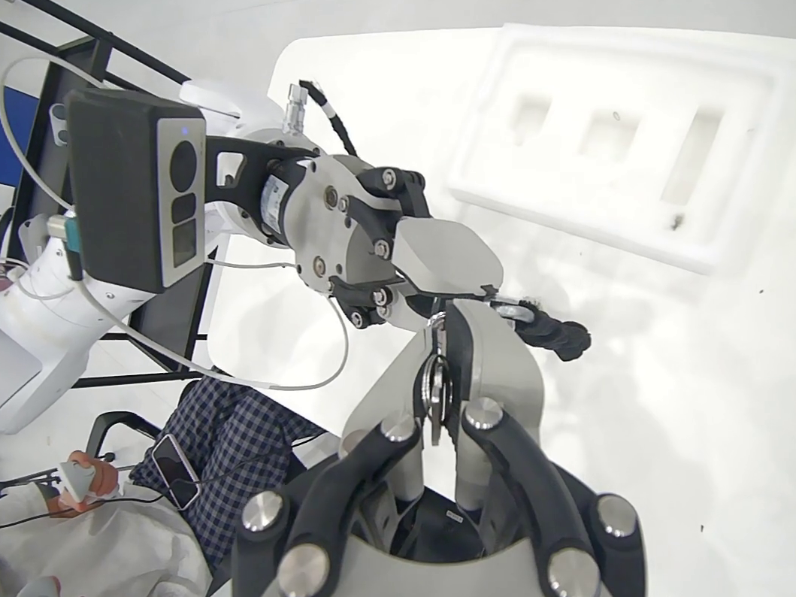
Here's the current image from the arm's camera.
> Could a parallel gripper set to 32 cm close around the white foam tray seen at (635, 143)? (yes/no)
Yes
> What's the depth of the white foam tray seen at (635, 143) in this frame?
Around 36.2 cm
